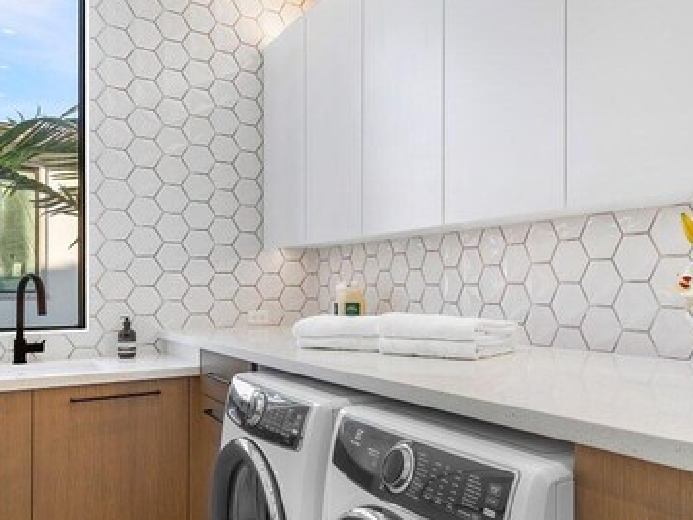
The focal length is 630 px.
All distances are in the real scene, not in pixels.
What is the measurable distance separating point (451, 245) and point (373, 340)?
71cm

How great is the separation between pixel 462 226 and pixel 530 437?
1094 millimetres

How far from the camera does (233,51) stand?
3321 millimetres

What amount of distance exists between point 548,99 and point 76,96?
2254 mm

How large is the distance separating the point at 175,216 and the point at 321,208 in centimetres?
81

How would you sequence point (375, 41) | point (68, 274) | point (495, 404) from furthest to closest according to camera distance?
point (68, 274)
point (375, 41)
point (495, 404)

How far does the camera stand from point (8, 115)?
2.95m

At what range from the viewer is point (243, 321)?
326cm

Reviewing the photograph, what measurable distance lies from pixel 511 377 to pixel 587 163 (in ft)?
1.85

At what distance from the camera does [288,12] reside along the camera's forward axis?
3.46m

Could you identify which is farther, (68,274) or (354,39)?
(68,274)

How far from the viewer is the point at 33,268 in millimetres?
2913

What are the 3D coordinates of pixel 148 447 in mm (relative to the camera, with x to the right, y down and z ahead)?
(-730, 709, 2446)

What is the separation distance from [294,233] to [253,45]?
1.07 m

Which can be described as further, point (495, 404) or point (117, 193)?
point (117, 193)

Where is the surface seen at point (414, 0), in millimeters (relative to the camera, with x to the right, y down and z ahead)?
(231, -838, 2110)

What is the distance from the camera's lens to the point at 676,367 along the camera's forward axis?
1.39 meters

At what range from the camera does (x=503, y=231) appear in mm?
2165

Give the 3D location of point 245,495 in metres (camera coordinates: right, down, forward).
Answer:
(-0.27, 0.65, 1.73)

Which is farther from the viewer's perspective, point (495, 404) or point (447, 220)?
point (447, 220)

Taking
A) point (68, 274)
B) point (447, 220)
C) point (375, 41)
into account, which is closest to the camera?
point (447, 220)

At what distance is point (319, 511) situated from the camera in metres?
1.37

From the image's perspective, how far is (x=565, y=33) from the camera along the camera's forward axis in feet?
5.06
